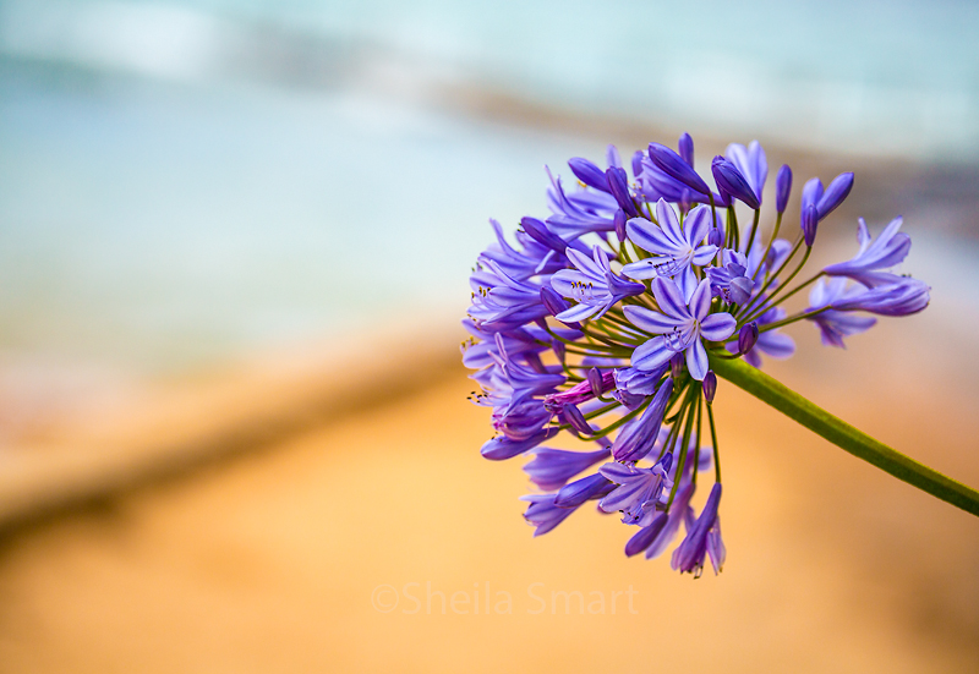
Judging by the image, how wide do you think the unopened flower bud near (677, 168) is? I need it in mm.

The unopened flower bud near (677, 168): about 7 millimeters.

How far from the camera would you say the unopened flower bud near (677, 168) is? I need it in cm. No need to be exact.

About 28 centimeters.

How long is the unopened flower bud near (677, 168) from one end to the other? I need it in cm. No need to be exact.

I'd put the unopened flower bud near (677, 168) at 3 centimeters.

